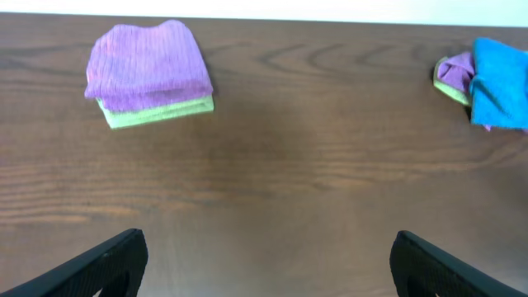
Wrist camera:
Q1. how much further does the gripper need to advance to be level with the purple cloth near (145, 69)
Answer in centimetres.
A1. roughly 30.8 centimetres

